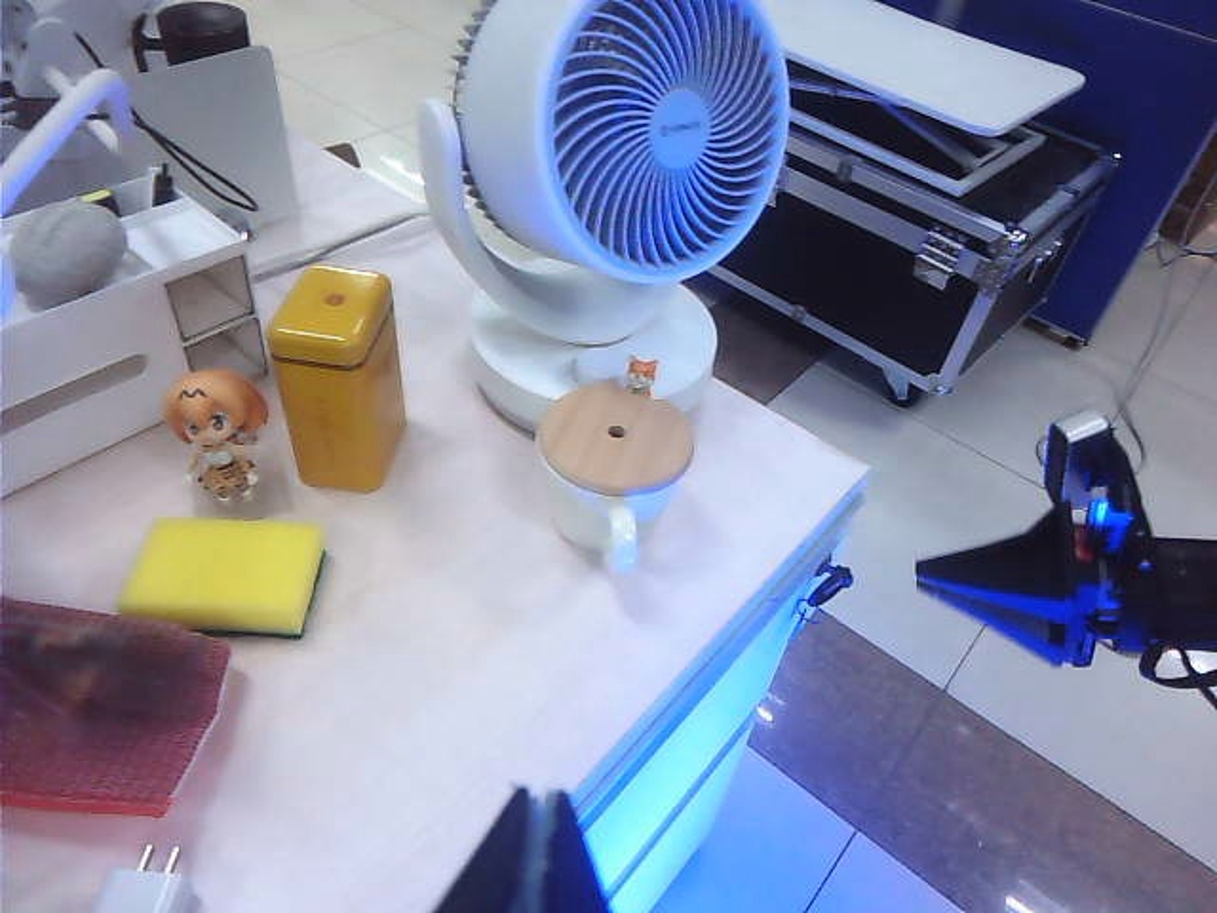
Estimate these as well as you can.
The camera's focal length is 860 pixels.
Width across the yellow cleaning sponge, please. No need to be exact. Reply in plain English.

The physical width of the yellow cleaning sponge comes out to 7 cm.

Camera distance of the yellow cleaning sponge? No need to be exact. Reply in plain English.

The camera sees the yellow cleaning sponge at a depth of 52 cm.

